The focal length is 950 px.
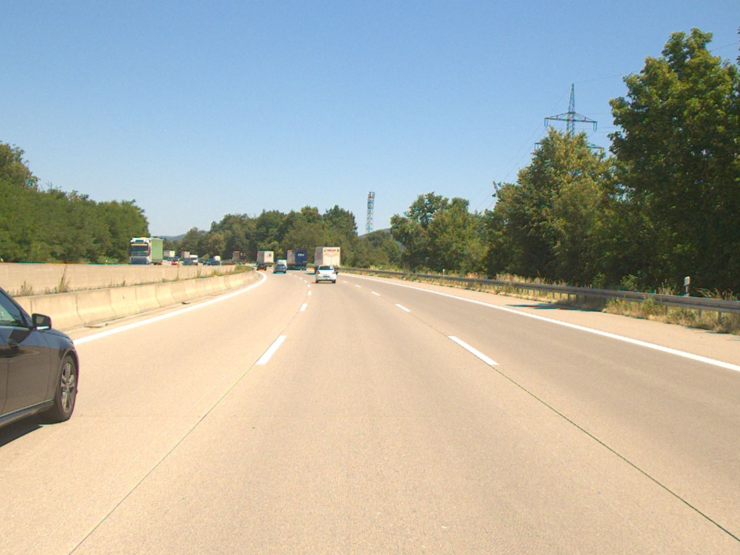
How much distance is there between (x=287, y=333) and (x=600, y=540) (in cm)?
1648

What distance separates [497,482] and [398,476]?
72 centimetres

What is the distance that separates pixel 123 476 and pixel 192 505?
105 cm

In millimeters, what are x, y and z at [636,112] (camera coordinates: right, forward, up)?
(10336, 36449, 6089)

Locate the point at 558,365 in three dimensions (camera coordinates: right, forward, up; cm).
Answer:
(297, 1489, -132)

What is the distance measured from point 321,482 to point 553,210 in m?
57.9

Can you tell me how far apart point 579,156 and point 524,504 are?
198 feet

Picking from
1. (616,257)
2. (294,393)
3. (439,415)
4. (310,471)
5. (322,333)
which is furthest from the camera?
(616,257)

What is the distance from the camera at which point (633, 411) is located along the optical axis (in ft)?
33.6

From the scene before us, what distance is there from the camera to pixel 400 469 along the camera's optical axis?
283 inches

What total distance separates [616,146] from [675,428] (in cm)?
2982

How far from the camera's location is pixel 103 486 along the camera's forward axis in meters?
6.66

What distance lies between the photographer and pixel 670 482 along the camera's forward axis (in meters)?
6.88

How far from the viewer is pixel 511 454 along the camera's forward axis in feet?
25.4

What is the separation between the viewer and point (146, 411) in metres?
10.2

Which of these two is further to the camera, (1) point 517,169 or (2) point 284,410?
(1) point 517,169

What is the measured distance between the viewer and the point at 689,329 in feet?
76.6

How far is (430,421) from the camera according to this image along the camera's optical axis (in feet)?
31.0

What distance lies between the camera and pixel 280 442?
27.3 feet

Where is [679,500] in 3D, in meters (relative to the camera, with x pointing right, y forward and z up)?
(2.04, 6.22, -1.40)

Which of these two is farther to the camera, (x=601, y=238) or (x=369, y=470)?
(x=601, y=238)

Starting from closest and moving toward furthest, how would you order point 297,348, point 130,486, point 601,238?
1. point 130,486
2. point 297,348
3. point 601,238

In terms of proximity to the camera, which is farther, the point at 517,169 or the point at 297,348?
the point at 517,169
